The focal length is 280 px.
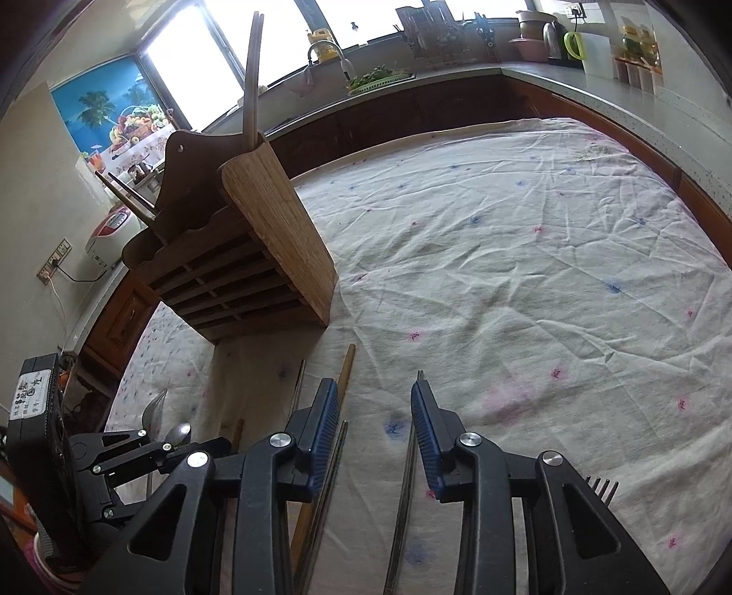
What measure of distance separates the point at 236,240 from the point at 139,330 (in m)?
1.04

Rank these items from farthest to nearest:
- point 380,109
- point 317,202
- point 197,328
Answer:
point 380,109 > point 317,202 > point 197,328

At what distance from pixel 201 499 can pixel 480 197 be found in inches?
11.56

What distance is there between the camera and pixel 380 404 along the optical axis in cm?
16.0

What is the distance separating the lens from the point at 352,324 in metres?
0.21

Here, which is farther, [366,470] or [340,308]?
[340,308]

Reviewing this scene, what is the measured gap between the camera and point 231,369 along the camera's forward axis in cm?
22.4

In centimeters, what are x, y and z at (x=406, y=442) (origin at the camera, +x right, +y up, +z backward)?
(1.8, -6.9, -13.9)

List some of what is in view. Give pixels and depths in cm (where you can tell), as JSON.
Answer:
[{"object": "holder", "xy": [256, 256], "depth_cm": 16.5}, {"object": "kitchen counter", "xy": [572, 73]}]

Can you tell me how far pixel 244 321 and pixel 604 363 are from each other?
0.26m

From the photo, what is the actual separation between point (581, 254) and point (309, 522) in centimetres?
25.5

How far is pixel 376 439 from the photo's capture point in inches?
5.76

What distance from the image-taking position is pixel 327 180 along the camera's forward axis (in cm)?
40.7

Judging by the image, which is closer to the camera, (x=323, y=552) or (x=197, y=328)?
(x=323, y=552)

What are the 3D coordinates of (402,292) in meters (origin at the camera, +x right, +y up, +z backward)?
(0.023, 0.016, -0.208)

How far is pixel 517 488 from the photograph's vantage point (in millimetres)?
64

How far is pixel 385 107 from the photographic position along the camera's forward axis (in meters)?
0.90

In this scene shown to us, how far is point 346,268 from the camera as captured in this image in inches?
9.79
